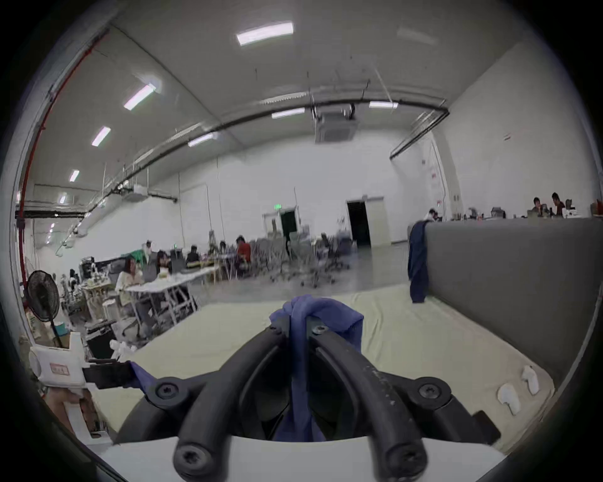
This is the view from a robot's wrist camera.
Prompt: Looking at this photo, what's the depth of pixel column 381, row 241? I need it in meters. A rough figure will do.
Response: Somewhere near 7.17 m.

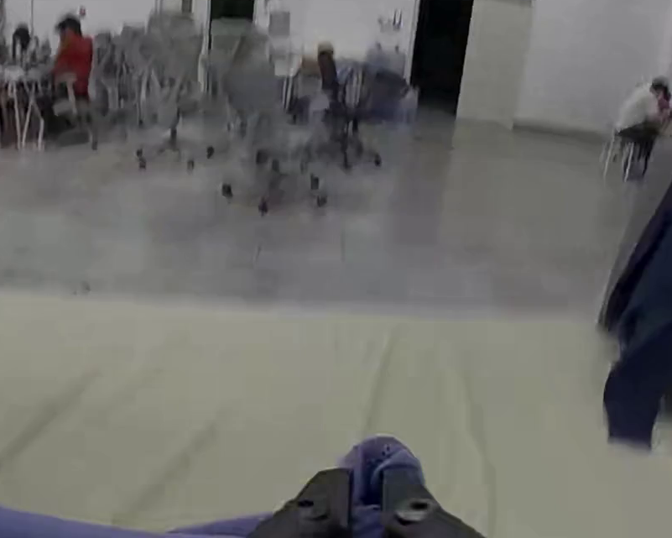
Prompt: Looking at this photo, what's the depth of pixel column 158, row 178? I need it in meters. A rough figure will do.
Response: Somewhere near 3.19 m.

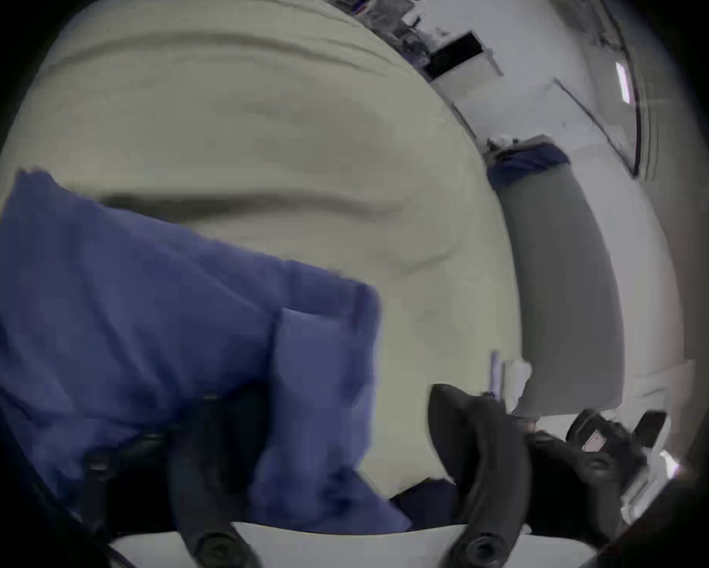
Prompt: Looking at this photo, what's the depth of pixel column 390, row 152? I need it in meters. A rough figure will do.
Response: Somewhere near 0.22 m.

